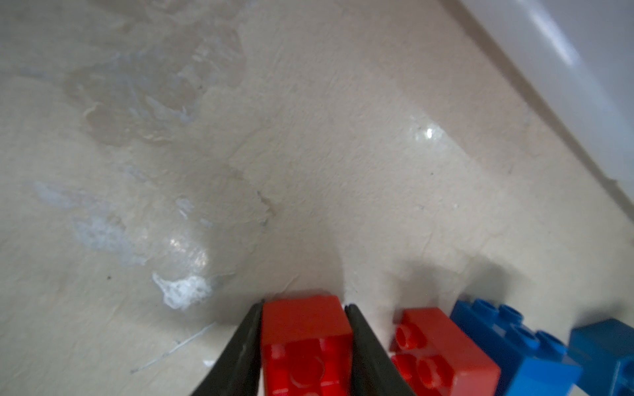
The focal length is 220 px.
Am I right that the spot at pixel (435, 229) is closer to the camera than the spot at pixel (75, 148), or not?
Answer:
no
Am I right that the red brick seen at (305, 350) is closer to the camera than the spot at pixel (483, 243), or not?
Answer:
yes
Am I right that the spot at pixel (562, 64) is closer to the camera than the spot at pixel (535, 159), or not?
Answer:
yes
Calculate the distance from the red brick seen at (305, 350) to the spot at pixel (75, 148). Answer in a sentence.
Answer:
The real-world distance between the red brick seen at (305, 350) and the spot at pixel (75, 148) is approximately 9.9 centimeters.
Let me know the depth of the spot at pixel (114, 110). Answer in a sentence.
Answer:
In camera coordinates, the spot at pixel (114, 110) has a depth of 7.4 centimeters.
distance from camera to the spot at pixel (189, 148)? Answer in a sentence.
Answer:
The camera is separated from the spot at pixel (189, 148) by 8.0 centimeters.
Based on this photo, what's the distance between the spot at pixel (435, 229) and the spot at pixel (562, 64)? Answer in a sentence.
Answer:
The spot at pixel (435, 229) and the spot at pixel (562, 64) sit about 6.6 centimeters from each other.
